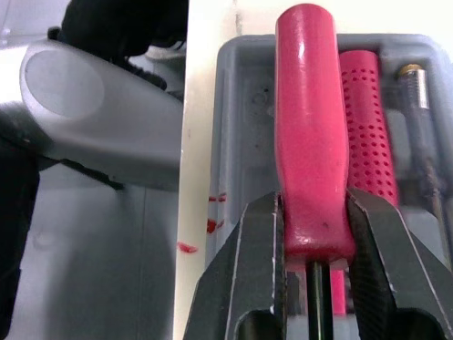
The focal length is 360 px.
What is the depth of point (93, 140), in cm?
28.1
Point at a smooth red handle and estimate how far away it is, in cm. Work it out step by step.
Location: (309, 116)
Edge pixels: (275, 139), (346, 134)
Size in the image = sqrt((346 - 275)^2 + (139 - 134)^2) = 71 px
Physical size: about 1.9 cm
Depth = focal length * physical size / size in the image = 360 * 1.9 / 71 = 9.6 cm
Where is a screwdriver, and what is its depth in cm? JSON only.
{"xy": [410, 75], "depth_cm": 17.8}
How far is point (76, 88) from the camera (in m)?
0.28
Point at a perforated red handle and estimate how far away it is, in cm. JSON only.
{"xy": [372, 175], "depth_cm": 15.6}
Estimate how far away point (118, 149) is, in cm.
29.6
